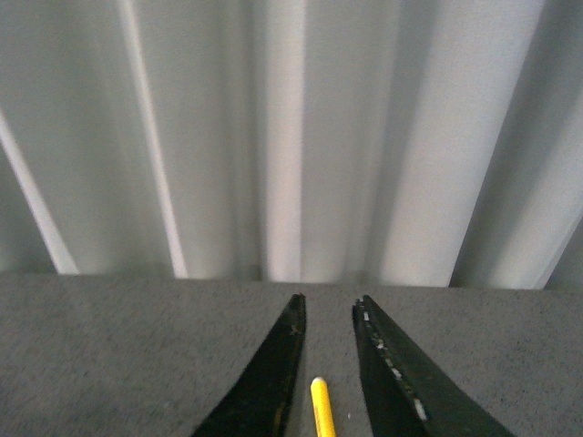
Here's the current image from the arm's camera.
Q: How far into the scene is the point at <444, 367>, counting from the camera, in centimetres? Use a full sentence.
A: The z-distance from the camera to the point at <444, 367> is 39.4 centimetres.
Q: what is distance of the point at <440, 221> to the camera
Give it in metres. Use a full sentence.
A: In this image, the depth of the point at <440, 221> is roughly 0.438 metres.
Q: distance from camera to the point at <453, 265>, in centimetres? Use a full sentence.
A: Measured from the camera, the point at <453, 265> is 48.4 centimetres away.
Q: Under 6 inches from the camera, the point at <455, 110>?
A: no
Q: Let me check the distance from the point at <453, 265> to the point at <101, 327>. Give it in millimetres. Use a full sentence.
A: The actual distance between the point at <453, 265> and the point at <101, 327> is close to 455 millimetres.
